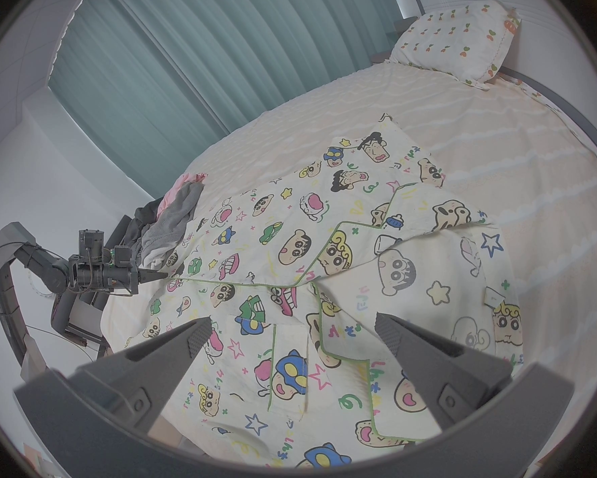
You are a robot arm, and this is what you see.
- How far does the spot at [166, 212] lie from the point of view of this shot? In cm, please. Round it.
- around 47 cm
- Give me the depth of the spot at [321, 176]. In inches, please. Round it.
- around 11 in
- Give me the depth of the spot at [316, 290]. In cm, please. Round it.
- around 18 cm
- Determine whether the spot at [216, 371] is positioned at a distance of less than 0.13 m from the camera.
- no
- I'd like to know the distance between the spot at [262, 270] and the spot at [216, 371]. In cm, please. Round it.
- around 15 cm
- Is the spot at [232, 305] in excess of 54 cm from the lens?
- no
